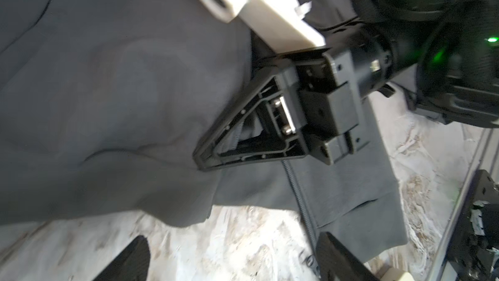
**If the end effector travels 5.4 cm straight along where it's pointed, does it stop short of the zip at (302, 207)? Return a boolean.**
true

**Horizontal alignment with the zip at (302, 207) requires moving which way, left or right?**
right

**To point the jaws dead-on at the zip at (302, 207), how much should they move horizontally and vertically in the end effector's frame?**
right: 7.8 cm, down: 8.3 cm

